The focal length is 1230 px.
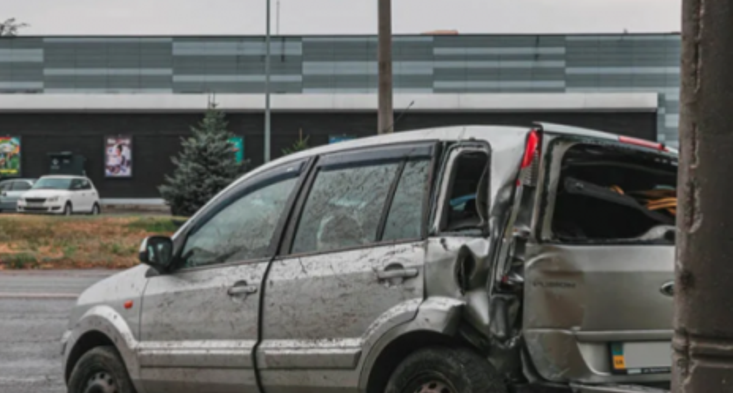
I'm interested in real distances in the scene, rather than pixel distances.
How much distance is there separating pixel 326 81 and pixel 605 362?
4910cm

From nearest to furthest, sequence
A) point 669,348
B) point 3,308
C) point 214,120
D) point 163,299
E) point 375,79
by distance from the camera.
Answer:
point 669,348, point 163,299, point 3,308, point 214,120, point 375,79

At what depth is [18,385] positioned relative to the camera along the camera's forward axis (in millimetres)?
9753

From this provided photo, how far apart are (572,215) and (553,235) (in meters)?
0.25

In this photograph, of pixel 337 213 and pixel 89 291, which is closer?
pixel 337 213

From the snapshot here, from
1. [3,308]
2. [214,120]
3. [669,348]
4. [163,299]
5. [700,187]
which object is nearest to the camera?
[700,187]

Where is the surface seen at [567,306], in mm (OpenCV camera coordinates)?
(897, 492, 5472)

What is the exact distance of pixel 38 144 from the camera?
175 ft

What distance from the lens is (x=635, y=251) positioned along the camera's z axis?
18.7 feet

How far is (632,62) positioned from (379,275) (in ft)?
164

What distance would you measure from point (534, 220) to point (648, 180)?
93 centimetres

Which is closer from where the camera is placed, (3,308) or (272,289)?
(272,289)

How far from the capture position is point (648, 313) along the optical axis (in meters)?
5.68

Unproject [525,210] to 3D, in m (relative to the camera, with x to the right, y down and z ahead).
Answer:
(0.71, 0.06, 5.53)

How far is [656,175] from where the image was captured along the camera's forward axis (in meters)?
6.19

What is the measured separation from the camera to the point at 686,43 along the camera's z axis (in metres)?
4.73

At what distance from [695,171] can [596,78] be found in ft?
166

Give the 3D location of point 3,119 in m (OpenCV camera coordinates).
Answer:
(-15.74, -3.36, 53.38)

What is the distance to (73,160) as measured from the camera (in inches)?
2087

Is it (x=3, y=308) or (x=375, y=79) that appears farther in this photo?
(x=375, y=79)

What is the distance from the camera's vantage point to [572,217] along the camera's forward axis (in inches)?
228

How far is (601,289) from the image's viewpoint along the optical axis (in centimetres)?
556

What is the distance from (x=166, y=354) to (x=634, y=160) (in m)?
2.73
